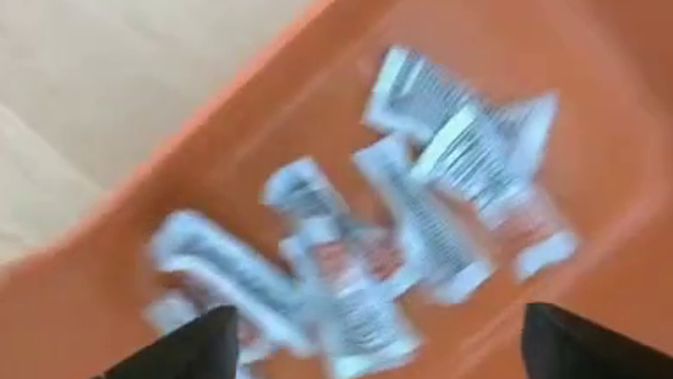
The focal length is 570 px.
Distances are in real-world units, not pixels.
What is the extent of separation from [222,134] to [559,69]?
0.109 m

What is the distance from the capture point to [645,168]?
0.638 feet

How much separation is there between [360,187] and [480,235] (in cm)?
4.5

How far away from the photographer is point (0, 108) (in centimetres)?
18.1

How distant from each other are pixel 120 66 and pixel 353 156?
0.259ft

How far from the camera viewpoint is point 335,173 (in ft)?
0.620

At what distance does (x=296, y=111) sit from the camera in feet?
0.605

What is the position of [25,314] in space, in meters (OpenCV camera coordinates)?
(-0.077, 0.031, 0.137)

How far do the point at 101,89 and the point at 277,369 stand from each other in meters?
0.112

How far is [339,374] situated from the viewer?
0.660 feet

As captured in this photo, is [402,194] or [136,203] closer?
[136,203]

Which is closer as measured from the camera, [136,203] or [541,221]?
[136,203]

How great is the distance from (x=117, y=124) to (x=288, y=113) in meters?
0.055

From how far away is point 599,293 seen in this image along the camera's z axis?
0.655 ft

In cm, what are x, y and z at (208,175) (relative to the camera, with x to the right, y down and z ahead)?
(-4.2, -0.4, 18.5)

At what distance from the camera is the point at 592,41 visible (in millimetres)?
184

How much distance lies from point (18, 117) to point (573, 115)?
0.589 ft

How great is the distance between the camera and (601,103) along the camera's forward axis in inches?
7.45

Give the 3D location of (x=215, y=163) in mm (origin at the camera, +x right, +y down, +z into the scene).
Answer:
(-39, -8, 184)

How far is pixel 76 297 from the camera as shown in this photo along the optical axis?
0.530 ft

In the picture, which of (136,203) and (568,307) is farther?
(568,307)
